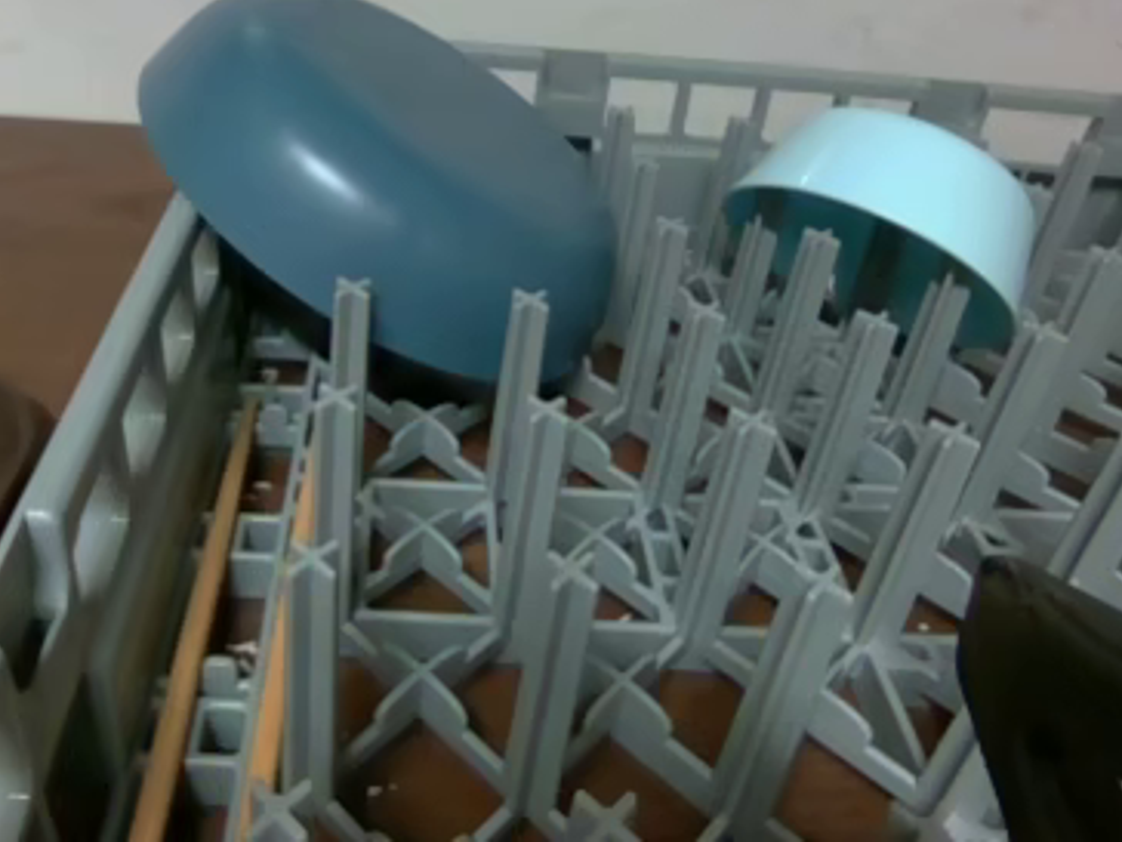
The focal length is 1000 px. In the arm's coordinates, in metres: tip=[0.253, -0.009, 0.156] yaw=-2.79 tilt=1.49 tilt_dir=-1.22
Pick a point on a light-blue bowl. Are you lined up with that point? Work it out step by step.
Light-blue bowl: at (870, 177)
Where the gripper would land if lowered straight down: below the picture
Gap right in the picture ≈ 0.148 m
Gap up in the picture ≈ 0.260 m
Picture right, in the arm's axes = (cos(yaw), sin(yaw)) = (cos(-2.79), sin(-2.79)) = (-0.939, -0.344)
Picture up, in the arm's axes = (-sin(yaw), cos(yaw)) = (0.344, -0.939)
Move = gap right · picture right + gap up · picture up = 0.148 · (-0.939, -0.344) + 0.260 · (0.344, -0.939) = (-0.050, -0.295) m
New position = tip + move = (0.253, -0.009) + (-0.050, -0.295) = (0.203, -0.304) m
Distance to move = √((-0.050)² + (-0.295)²) = 0.299 m
Lined up (within 0.02 m)? 0.299 ≥ 0.02, so no
